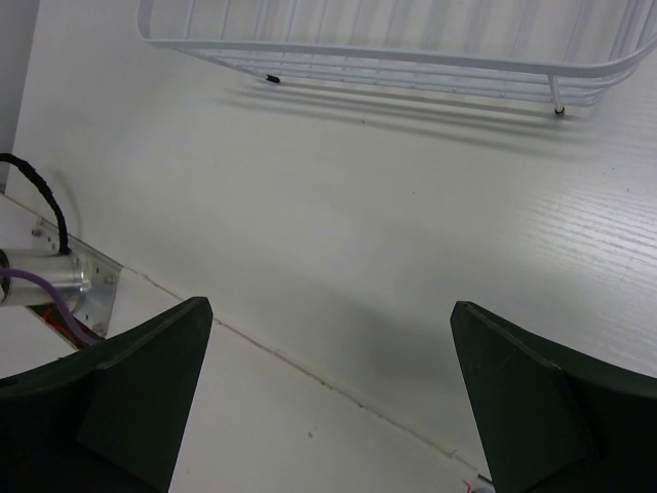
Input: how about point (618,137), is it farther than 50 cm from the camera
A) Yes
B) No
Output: B
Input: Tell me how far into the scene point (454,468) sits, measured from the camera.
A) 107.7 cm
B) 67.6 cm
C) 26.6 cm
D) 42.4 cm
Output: C
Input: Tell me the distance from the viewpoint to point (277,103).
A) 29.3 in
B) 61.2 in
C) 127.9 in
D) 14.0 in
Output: D
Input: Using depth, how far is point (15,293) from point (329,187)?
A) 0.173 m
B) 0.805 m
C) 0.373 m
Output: C
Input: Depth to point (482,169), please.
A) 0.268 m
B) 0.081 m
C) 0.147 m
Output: A
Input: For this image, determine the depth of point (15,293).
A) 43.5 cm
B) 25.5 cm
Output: A
